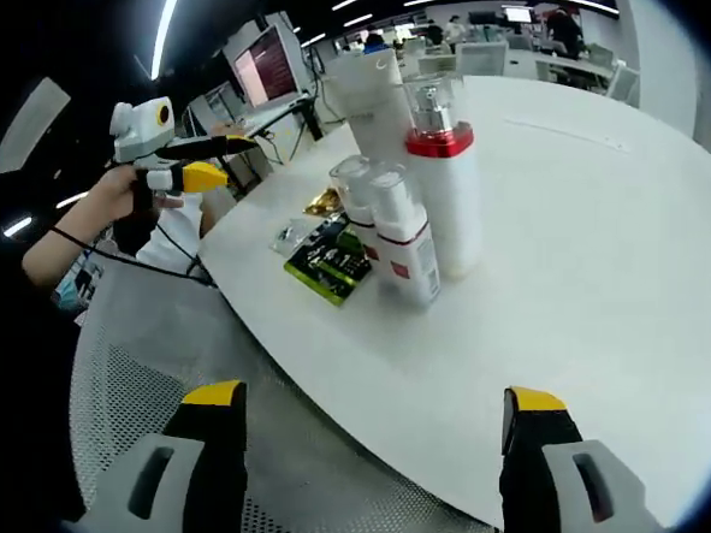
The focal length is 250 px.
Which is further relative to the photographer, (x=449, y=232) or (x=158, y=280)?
(x=158, y=280)

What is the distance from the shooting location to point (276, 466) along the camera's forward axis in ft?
0.544

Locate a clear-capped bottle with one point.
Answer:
(353, 193)

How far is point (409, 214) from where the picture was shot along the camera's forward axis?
14.2 cm

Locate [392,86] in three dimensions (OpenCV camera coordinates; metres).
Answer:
(0.022, -0.112, 0.127)

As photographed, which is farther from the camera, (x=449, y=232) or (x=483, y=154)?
(x=483, y=154)

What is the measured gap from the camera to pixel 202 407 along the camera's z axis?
74mm

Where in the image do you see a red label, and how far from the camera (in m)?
(400,270), 0.177 m

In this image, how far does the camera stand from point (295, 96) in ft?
1.859

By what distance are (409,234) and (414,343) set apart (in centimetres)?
9.3

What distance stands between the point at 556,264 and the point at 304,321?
0.252 metres

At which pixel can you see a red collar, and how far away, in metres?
(442, 143), 0.128 metres

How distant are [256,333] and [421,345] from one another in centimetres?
17.7

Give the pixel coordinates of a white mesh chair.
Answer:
(158, 380)

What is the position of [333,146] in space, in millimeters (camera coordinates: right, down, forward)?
(-54, -287, 555)

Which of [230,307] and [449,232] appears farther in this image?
[230,307]

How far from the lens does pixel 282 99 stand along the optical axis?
608 mm

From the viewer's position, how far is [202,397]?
3.15 inches

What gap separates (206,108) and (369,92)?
533.6 centimetres

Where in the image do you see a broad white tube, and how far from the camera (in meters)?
(374, 98), 0.141 meters

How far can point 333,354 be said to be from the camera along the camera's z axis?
0.211 meters

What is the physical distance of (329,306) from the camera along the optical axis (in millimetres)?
247
